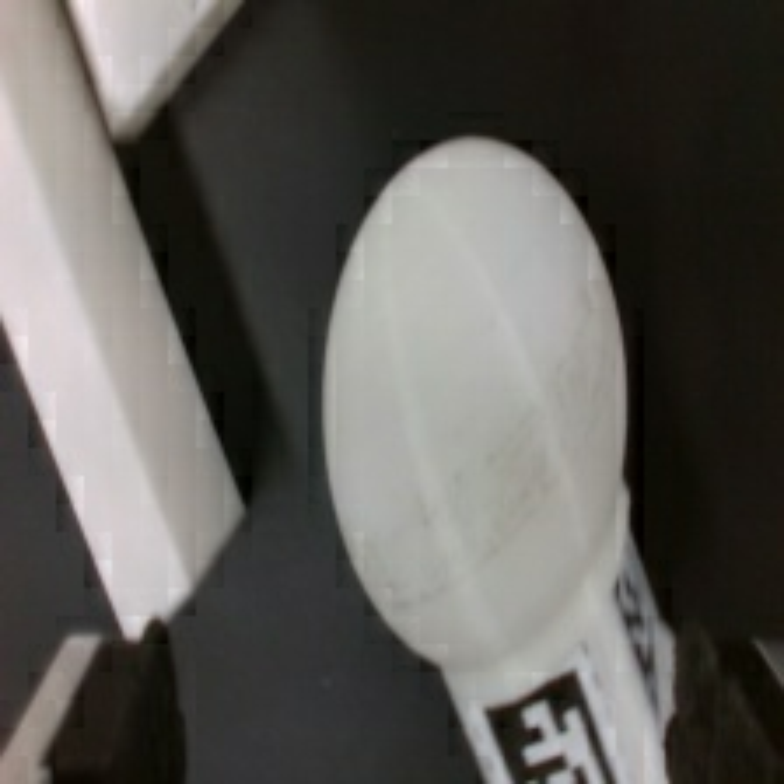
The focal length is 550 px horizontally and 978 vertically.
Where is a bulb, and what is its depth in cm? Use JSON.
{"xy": [474, 386], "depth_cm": 8.6}
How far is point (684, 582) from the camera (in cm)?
14.1
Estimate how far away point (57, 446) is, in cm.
13.2
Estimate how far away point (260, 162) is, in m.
0.147
